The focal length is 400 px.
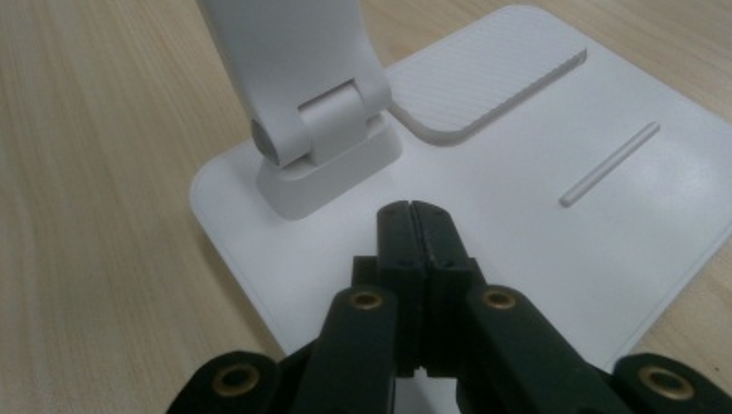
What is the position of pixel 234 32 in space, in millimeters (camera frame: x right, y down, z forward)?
(-29, -39, 89)

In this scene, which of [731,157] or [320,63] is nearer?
[320,63]

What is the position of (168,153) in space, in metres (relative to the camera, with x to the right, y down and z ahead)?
(-0.078, -0.021, 0.158)

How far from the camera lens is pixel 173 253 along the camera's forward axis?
134 millimetres

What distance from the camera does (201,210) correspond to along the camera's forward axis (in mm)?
123

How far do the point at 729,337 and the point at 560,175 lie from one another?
6.7 centimetres

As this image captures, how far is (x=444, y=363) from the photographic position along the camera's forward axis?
74mm

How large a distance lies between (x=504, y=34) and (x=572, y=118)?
0.046 m

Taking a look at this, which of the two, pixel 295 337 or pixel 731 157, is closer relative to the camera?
pixel 295 337

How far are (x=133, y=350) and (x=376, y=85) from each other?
0.339 ft

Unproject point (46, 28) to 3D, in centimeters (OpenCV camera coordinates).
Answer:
(-16.2, -9.1, 20.5)

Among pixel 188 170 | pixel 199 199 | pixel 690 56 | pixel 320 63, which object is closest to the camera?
pixel 320 63

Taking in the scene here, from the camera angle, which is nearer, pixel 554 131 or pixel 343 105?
pixel 343 105

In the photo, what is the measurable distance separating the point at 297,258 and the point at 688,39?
22.2 centimetres

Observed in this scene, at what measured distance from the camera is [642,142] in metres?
0.137

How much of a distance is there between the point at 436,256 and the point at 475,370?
2.2 centimetres

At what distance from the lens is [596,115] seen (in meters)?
0.144

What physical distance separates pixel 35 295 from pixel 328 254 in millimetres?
95

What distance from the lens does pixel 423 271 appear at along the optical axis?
0.075m

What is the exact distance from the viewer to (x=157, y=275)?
0.425ft

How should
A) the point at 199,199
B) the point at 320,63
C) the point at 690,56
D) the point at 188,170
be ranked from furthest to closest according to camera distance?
the point at 690,56 > the point at 188,170 > the point at 199,199 > the point at 320,63

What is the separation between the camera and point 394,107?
0.142m

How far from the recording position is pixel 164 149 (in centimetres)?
15.9
